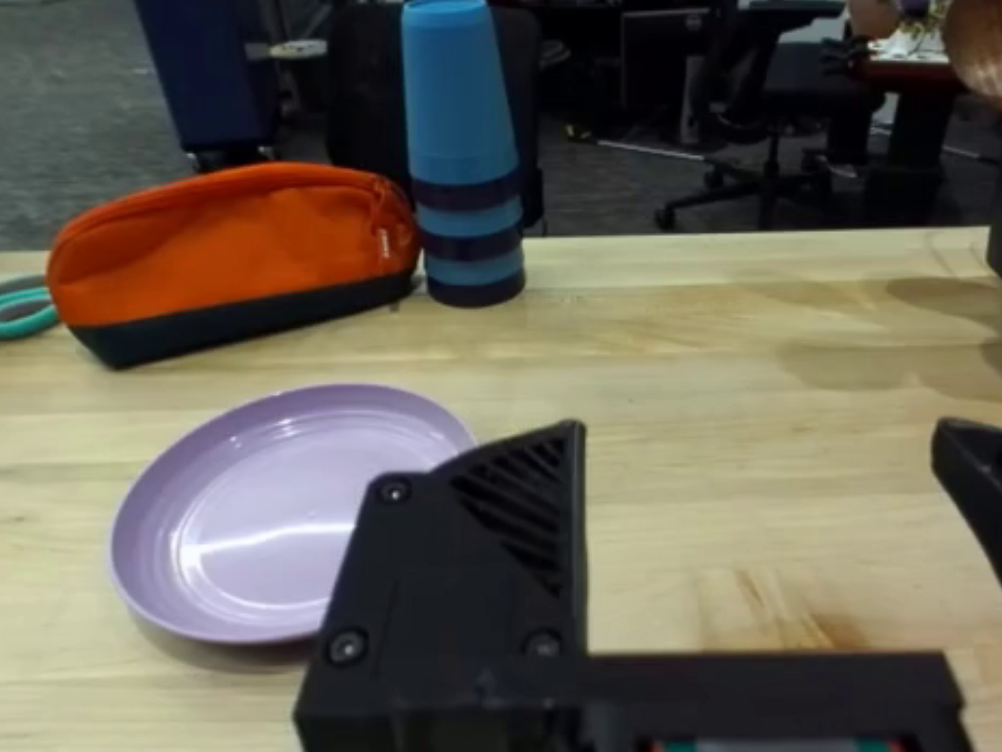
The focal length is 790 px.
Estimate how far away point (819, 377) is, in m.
0.504
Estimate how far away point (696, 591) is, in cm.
36.8
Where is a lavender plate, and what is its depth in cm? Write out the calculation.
Pixel: (236, 517)
Edge pixels: (164, 627), (370, 385)
Apparent size = √((370 − 164)² + (627 − 385)²) = 318 px
Actual size ≈ 16.9 cm
Depth = focal length × actual size ÷ apparent size = 790 × 16.9 ÷ 318 = 42.0 cm
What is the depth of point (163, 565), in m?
0.373
